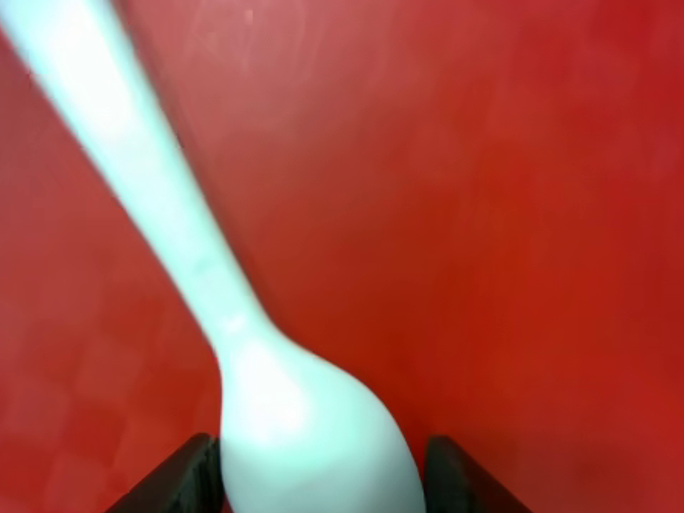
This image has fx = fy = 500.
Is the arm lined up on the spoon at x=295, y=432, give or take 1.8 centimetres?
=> Yes.
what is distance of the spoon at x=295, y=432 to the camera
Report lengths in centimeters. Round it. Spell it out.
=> Nine centimetres.
